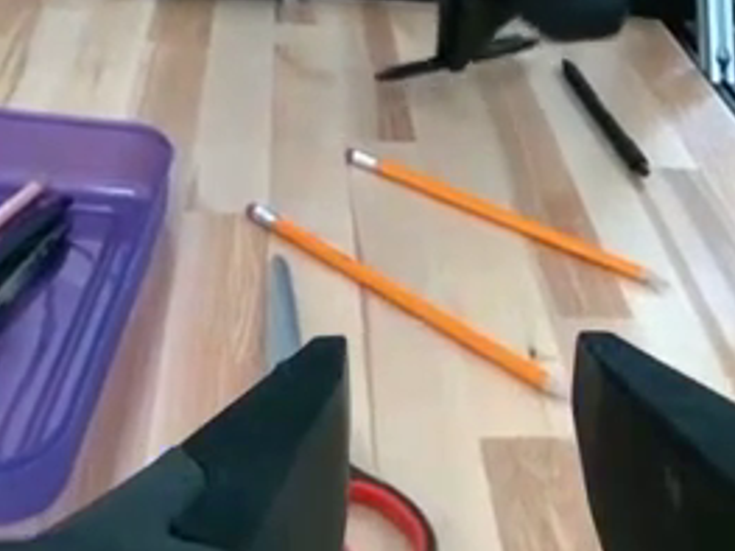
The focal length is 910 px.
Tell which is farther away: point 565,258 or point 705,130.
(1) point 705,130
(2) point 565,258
(1)
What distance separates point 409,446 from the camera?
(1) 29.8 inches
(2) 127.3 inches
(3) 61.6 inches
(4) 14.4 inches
(4)
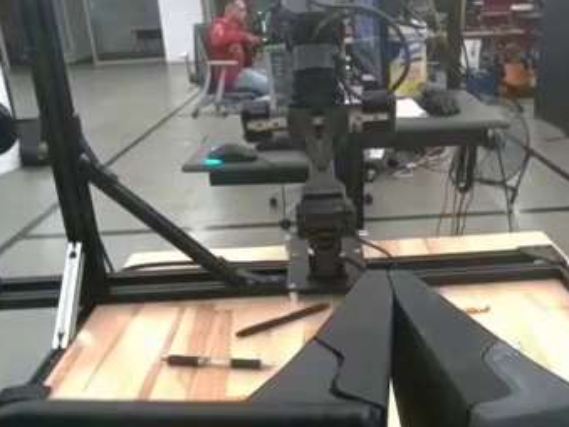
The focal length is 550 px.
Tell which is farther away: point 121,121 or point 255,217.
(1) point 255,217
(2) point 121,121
(2)
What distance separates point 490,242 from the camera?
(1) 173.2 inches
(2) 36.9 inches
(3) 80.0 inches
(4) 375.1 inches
(2)
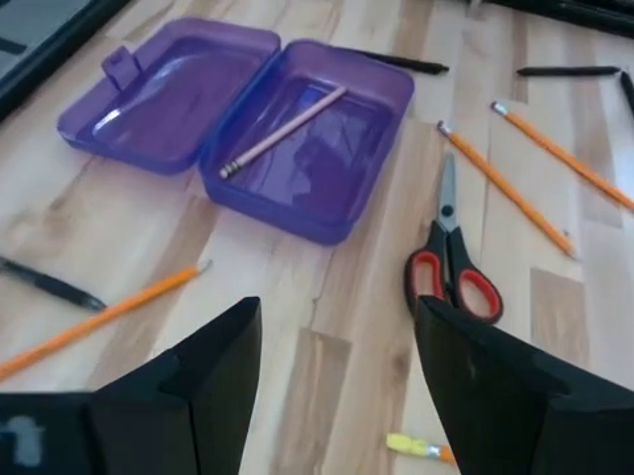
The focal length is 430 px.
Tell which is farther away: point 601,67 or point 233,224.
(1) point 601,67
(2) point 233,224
(1)
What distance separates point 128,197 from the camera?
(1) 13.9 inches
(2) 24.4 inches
(1)
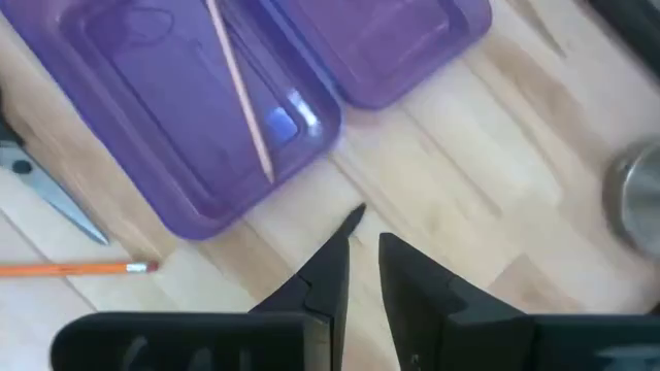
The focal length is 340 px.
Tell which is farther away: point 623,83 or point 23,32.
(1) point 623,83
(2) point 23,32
(1)
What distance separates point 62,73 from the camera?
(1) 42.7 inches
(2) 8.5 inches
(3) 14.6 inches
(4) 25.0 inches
(2)
